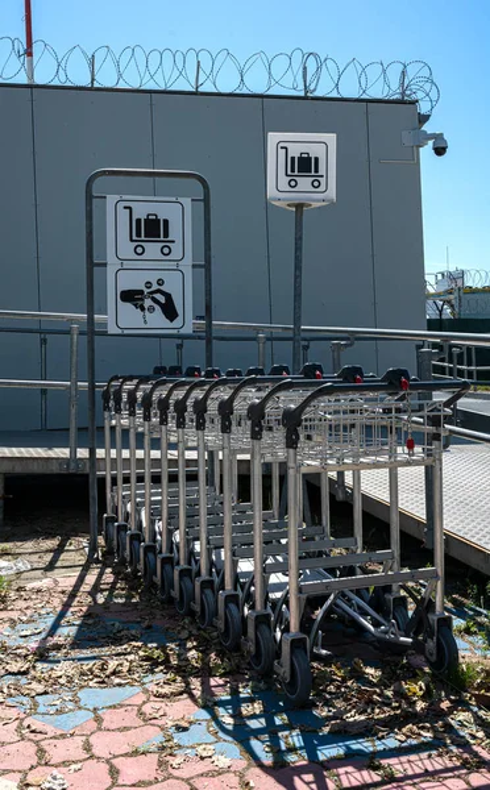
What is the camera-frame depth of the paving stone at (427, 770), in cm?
293.6
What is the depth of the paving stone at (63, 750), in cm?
309.2
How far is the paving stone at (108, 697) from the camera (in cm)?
354.1
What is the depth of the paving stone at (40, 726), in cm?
323.7
